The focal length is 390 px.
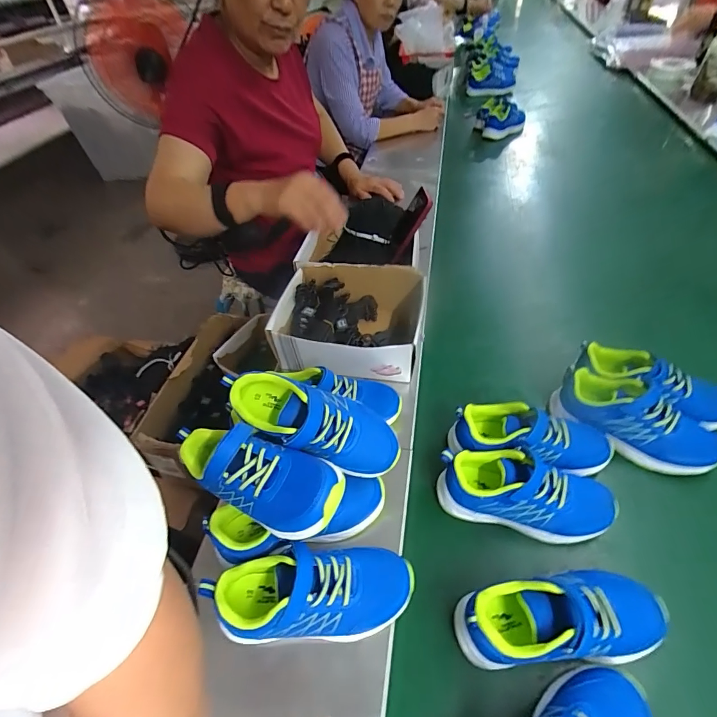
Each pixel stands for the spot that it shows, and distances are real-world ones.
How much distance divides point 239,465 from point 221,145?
2.295ft

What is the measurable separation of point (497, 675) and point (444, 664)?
53 millimetres

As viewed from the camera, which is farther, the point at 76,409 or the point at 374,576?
the point at 374,576

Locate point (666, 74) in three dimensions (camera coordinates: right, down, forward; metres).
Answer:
(1.152, -1.063, 1.472)

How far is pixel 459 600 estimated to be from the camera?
43.8cm

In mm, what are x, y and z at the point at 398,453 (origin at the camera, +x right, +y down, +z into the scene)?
(46, 110, 456)

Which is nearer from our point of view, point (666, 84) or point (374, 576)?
point (374, 576)

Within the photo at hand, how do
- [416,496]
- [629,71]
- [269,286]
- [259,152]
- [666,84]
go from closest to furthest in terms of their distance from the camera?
1. [416,496]
2. [259,152]
3. [269,286]
4. [666,84]
5. [629,71]

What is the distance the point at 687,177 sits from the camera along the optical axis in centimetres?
150.7

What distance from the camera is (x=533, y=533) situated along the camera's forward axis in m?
0.479

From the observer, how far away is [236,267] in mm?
1086

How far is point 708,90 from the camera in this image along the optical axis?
4.431ft

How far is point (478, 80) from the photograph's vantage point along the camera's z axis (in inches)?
60.65

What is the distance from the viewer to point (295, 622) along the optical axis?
0.378 meters

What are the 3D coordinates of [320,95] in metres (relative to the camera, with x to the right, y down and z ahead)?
(-0.124, -0.859, 1.284)

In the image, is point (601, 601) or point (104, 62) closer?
point (601, 601)

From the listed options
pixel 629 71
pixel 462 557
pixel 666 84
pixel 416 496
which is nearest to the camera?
pixel 462 557

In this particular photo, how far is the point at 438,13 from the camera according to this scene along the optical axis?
148.6 cm

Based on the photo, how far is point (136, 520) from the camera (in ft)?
0.637

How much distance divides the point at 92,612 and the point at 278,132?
2.952 feet

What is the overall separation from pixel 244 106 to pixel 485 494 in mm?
818

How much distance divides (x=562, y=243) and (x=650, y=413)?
0.606m

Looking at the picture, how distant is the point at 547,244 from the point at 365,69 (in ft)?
2.633
